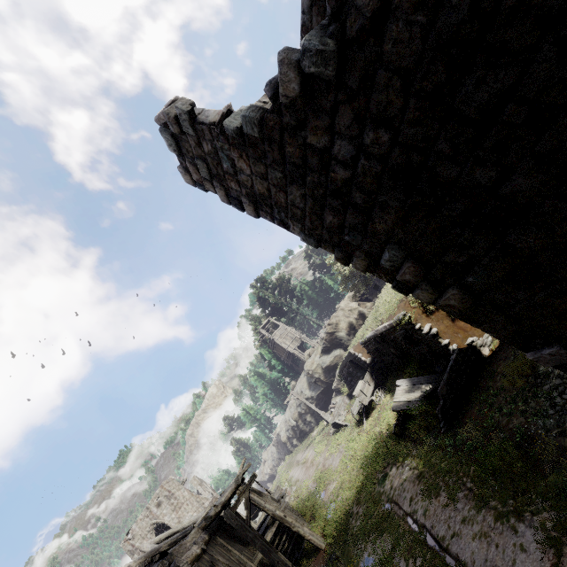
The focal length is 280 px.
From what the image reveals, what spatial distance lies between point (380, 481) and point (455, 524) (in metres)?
5.07

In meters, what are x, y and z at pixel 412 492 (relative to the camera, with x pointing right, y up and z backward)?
(4.18, -6.76, -9.19)

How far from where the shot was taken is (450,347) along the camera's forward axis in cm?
1070

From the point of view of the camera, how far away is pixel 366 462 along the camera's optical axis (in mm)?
13812

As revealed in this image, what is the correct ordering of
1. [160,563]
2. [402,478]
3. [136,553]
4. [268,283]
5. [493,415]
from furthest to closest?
[268,283]
[136,553]
[402,478]
[160,563]
[493,415]

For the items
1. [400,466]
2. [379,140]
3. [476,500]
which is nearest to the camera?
[379,140]

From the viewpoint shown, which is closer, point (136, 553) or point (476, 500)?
point (476, 500)

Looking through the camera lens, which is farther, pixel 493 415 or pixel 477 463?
pixel 493 415

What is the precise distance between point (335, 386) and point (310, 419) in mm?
7428

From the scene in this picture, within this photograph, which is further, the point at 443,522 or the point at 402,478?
the point at 402,478

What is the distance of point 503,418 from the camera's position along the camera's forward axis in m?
7.67

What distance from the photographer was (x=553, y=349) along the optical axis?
443 centimetres

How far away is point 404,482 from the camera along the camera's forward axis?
9.87m

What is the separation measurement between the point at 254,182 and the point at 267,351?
1938 inches

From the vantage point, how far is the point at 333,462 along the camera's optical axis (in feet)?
60.6

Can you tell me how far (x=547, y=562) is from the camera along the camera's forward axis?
473 centimetres

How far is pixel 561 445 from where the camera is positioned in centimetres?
585

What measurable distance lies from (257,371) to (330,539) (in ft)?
159

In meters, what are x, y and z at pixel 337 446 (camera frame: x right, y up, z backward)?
(3.69, -11.08, -19.22)

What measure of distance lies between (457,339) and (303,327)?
5286 centimetres

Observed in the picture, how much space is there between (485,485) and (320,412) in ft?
73.7

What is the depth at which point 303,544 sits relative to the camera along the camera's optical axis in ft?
48.4

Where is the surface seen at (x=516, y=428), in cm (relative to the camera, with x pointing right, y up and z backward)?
(576, -358, -700)
